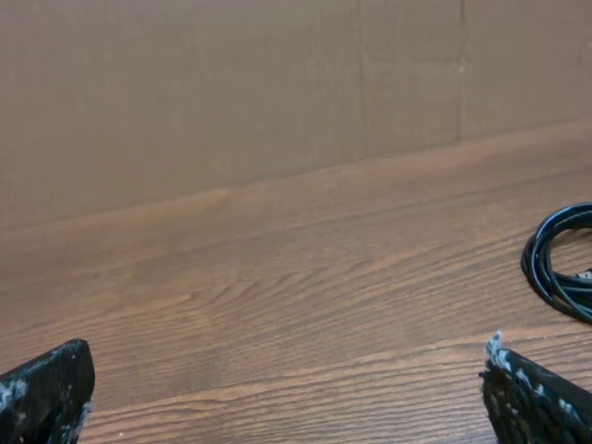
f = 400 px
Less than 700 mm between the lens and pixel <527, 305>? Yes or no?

Yes

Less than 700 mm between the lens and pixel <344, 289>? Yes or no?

Yes

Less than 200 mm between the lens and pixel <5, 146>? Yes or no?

No

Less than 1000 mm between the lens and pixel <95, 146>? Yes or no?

Yes

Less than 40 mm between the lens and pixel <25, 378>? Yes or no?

No

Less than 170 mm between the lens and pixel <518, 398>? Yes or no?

Yes

